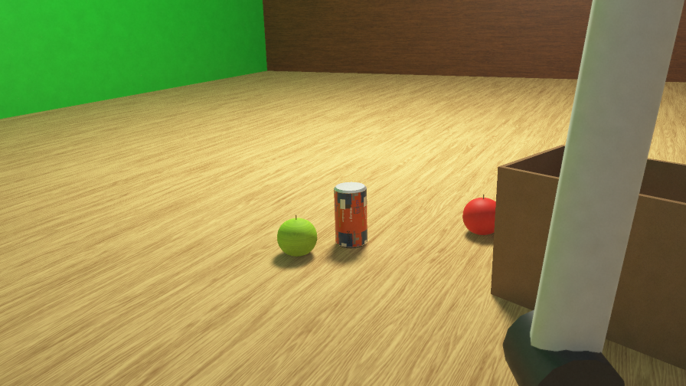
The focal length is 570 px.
Hey, which is nearer the camera, the can @ (x=351, y=214) or the point at (x=675, y=284)? Return JSON. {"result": "point at (x=675, y=284)"}
Relative to the point at (x=682, y=191), how far back does the point at (x=490, y=231) sit? Measure in m. Return JSON. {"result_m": 0.30}
In this picture, how far from the camera is the point at (x=46, y=123)? Measure in m. Return JSON. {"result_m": 2.61}
I'd like the distance from the camera to the point at (x=105, y=209). Measure in m. Return JSON. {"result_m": 1.43}
In three-dimensional space, how far apart are the point at (x=230, y=208) and the can @ (x=351, y=214)? Measure in m. Return JSON. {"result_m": 0.40}
